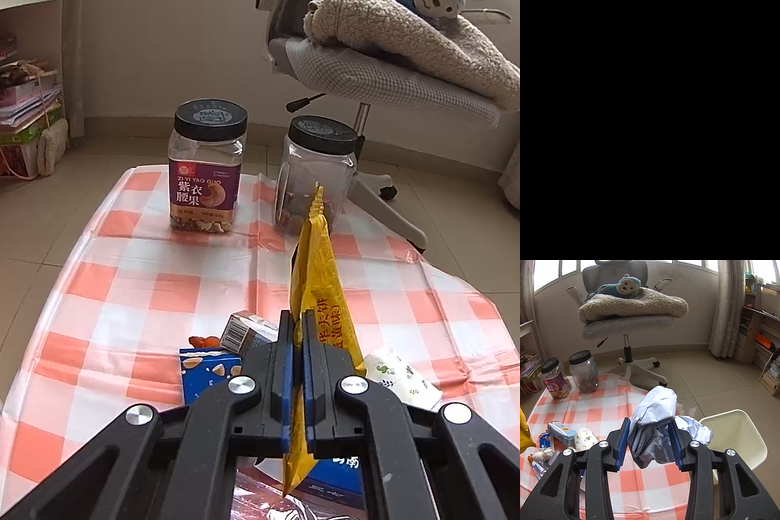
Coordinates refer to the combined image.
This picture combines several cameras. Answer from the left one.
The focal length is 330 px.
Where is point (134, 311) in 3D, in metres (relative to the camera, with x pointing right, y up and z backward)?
(-0.148, -0.061, -0.362)

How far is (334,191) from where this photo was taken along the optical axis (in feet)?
1.43

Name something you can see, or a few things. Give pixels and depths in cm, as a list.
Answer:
- checked tablecloth (177, 293): 38.9 cm
- yellow snack wrapper (320, 293): 12.8 cm

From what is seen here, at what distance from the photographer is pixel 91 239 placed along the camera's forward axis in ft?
1.43

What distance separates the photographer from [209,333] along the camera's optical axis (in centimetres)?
35.3

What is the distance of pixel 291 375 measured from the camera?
87mm

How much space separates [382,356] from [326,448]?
0.24 meters

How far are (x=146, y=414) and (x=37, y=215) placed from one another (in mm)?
1056

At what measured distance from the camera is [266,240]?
46.7 centimetres

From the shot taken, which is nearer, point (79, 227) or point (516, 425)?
point (516, 425)

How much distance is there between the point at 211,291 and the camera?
397 millimetres

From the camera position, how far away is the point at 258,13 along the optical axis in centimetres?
94.6

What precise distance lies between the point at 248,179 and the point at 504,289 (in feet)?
2.87

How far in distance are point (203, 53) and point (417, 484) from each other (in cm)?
131.8

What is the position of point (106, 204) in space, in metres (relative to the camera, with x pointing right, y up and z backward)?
(-0.257, 0.088, -0.497)

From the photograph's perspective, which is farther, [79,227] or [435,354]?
[79,227]

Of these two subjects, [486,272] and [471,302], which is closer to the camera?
[471,302]

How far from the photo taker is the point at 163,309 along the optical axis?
0.37 metres
